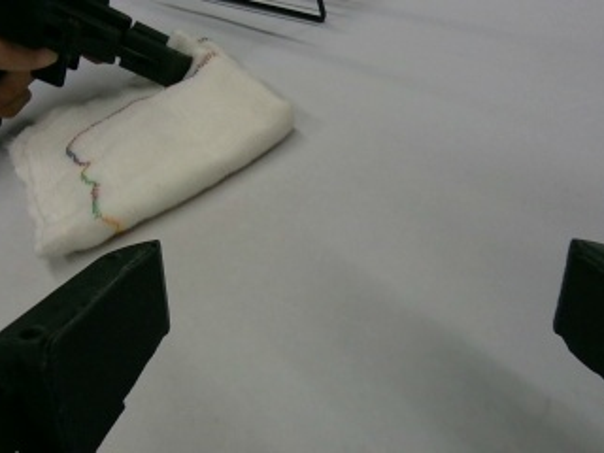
Operator: Please compare the point at (x=282, y=36) and the point at (x=572, y=59) and say which is nearer to the camera.
Robot: the point at (x=572, y=59)
Operator: Tell me: the point at (x=497, y=242) or the point at (x=114, y=187), which is nearer the camera?
Robot: the point at (x=497, y=242)
Operator: Estimate how far the point at (x=123, y=80) lies from the point at (x=497, y=242) in the physical scene. Report lengths in cm.
Robot: 27.4 centimeters
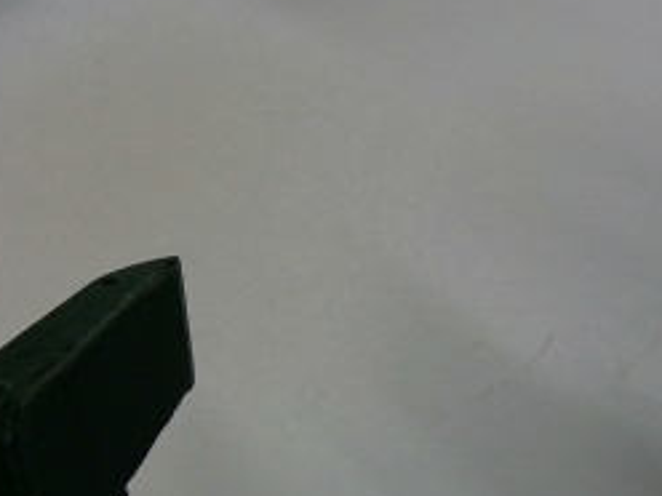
Operator: Please compare the point at (x=465, y=284) and the point at (x=52, y=193) and say which is nearer to the camera.
Robot: the point at (x=465, y=284)
Operator: Tell me: the point at (x=353, y=30) or the point at (x=276, y=212), which is nearer the camera?
Robot: the point at (x=276, y=212)
Operator: Estimate how far the point at (x=276, y=212) lies from the point at (x=393, y=134) in the physical scene. Report lengths in cm.
Robot: 4.8 centimeters
